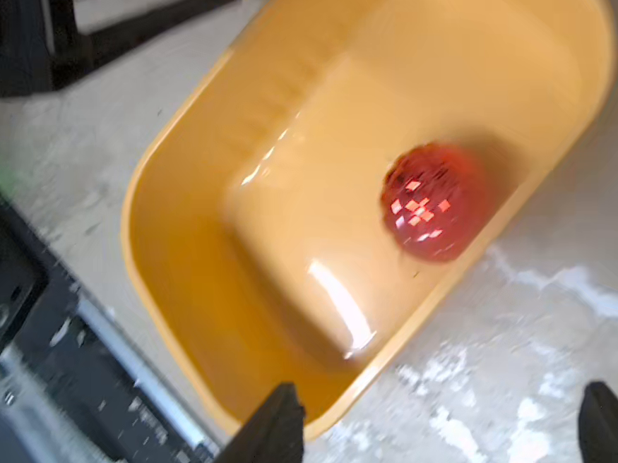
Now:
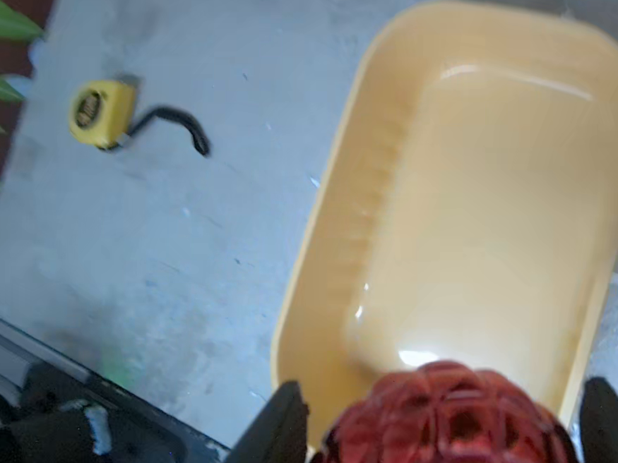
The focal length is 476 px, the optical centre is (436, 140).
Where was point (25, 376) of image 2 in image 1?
out of view
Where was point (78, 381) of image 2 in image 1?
out of view
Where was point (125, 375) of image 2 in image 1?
[11, 185]
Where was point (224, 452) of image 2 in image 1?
[88, 301]
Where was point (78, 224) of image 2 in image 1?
hidden
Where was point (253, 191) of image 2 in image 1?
[198, 46]
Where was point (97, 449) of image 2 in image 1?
out of view
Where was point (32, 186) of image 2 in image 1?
out of view
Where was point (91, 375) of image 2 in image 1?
out of view
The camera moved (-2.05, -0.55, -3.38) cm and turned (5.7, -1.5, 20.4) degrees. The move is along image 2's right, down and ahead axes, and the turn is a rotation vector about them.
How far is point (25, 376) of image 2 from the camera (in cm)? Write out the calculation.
Same point in image 1: out of view, so can't triangulate
Depth by eye ≈ 43.1 cm
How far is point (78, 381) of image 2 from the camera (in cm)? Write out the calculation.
Same point in image 1: out of view, so can't triangulate
Depth by eye ≈ 41.2 cm
